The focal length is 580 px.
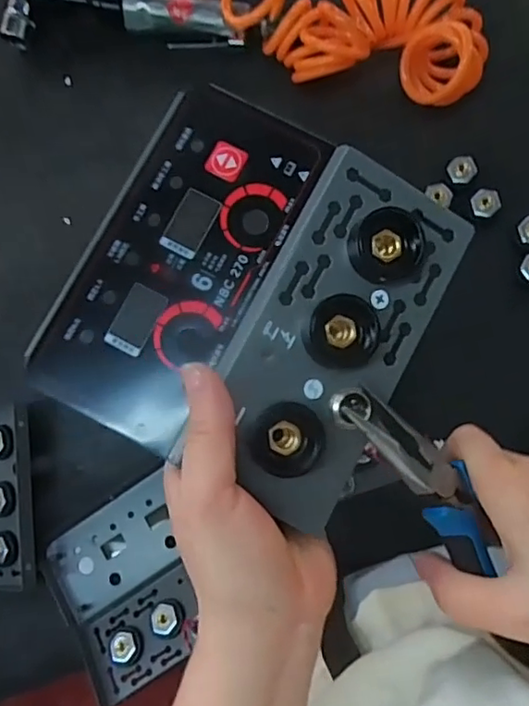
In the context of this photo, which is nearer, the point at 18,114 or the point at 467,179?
the point at 467,179

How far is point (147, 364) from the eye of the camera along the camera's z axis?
25.0cm

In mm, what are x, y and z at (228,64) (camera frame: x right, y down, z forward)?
(-34, -273, 556)

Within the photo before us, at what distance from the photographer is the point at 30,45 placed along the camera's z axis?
23.12 inches

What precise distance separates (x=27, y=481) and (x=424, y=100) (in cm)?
47.6

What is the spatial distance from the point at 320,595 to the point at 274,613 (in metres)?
0.030

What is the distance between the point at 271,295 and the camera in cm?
24.8

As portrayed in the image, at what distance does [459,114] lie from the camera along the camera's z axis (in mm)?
535

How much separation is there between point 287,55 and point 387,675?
49.0 cm

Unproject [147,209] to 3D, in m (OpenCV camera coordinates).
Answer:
(-0.052, -0.063, 0.259)

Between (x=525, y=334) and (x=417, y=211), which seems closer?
(x=417, y=211)

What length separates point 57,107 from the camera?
592 millimetres

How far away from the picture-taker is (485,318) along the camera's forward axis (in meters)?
0.533

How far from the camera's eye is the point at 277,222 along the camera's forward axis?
255 millimetres

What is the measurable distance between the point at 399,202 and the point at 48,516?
0.451 metres

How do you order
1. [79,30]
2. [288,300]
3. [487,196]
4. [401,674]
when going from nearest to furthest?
[288,300]
[401,674]
[487,196]
[79,30]

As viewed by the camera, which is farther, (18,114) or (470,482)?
(18,114)

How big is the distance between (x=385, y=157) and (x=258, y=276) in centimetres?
37.7

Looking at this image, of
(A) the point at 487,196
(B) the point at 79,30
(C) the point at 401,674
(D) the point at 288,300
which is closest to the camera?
(D) the point at 288,300

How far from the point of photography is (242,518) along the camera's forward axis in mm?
220

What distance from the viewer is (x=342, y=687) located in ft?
1.033

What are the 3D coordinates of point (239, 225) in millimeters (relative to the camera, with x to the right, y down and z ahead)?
(-11, -56, 256)

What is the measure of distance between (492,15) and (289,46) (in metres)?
0.177
